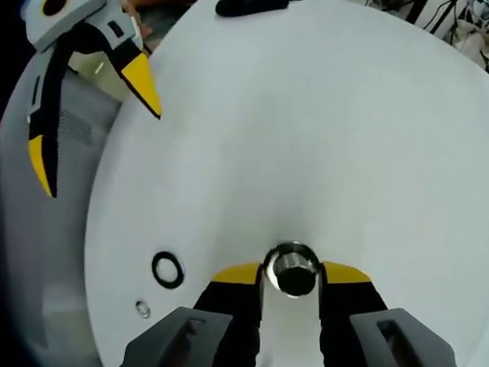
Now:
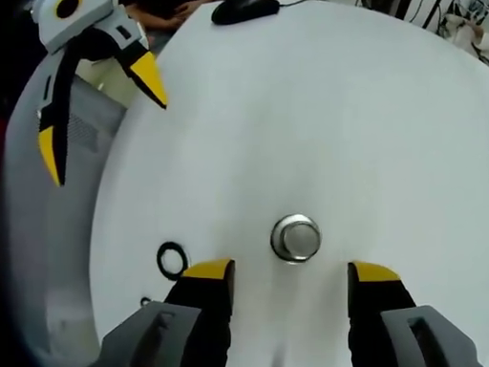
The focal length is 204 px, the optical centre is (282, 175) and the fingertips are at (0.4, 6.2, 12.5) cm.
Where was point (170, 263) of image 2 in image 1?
[165, 272]
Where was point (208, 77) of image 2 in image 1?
[208, 77]
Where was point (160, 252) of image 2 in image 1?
[155, 261]
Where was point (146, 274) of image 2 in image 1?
[142, 281]
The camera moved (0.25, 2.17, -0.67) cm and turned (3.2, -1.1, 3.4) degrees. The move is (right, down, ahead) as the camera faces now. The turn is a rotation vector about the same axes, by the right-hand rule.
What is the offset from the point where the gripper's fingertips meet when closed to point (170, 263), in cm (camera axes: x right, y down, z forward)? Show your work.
Same point in image 1: (165, 272)
Lens distortion: too large to triangulate
Depth by eye ≈ 14.9 cm
Right of the camera ≈ -10.0 cm
Down from the camera ≈ 7.9 cm
Offset = (right, down, depth) − fingertips = (-10.0, 7.9, 14.9) − (0.4, 6.2, 12.5) = (-10.4, 1.7, 2.4) cm
Would closing now pinch that exact spot? no
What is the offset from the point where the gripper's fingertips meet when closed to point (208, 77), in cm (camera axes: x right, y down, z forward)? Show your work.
Same point in image 1: (208, 77)
Lens distortion: large, but it mostly cancels out here
Without the rotation = (208, 77) rotated by (-3.2, 1.1, -3.4) degrees = (209, 96)
Disparity in y = 96 − 77 = 19 px
Pixels from centre = 96 − 175 = -79 px
Depth = (focal length × move down − pixels from centre × move ahead) ÷ disparity = (204 × 2.17 − (-79) × (-0.67)) ÷ 19 = (442.68 − 52.93) ÷ 19 = 389.75 ÷ 19 = 20.5 cm
Right of the camera ≈ -8.5 cm
Down from the camera ≈ -11.3 cm
Offset = (right, down, depth) − fingertips = (-8.5, -11.3, 20.5) − (0.4, 6.2, 12.5) = (-8.9, -17.5, 8.0) cm
Would closing now pinch that exact spot? no
